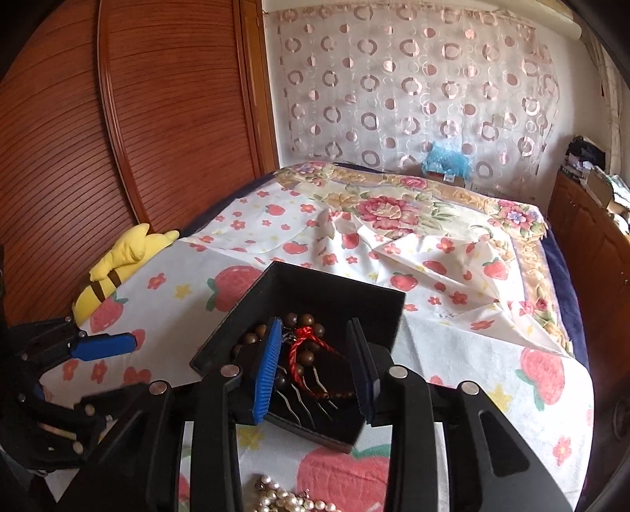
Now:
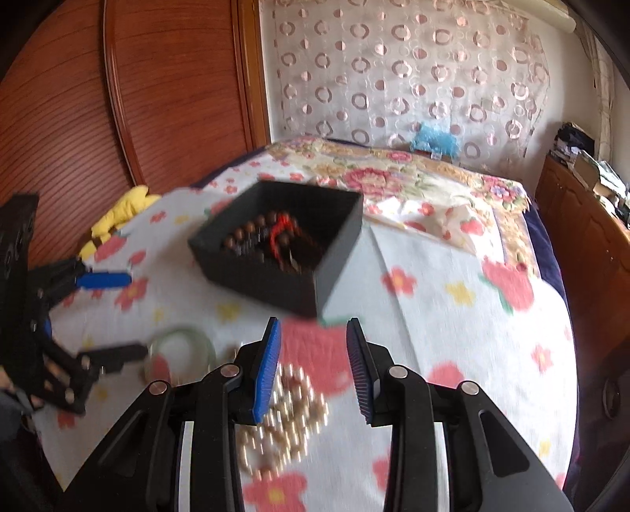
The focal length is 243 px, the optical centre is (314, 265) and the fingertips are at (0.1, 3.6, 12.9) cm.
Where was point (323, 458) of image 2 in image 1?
out of view
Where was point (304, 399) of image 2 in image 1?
out of view
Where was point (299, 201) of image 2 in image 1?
[321, 289]
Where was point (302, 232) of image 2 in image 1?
[331, 347]
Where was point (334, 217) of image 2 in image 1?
[364, 312]
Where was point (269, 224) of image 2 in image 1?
[288, 328]
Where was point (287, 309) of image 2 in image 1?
[316, 442]
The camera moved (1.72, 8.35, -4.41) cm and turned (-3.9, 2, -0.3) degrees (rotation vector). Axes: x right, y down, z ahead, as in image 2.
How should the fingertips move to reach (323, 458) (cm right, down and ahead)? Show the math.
Match in image 1: out of view, so can't triangulate
Depth by eye ~ 12.0 cm
Right of the camera ~ 0.6 cm
Down from the camera ~ 12.5 cm
Offset = (right, down, depth) - fingertips = (0.6, 12.5, 12.0) - (0.1, 3.6, 12.9) = (0.5, 8.9, -0.9) cm
Is that point where the fingertips would close? no
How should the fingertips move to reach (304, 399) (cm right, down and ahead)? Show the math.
Match in image 1: out of view, so can't triangulate
Depth by eye ~ 14.2 cm
Right of the camera ~ -0.6 cm
Down from the camera ~ 8.8 cm
Offset = (right, down, depth) - fingertips = (-0.6, 8.8, 14.2) - (0.1, 3.6, 12.9) = (-0.7, 5.2, 1.3) cm
Is that point where the fingertips would close? no
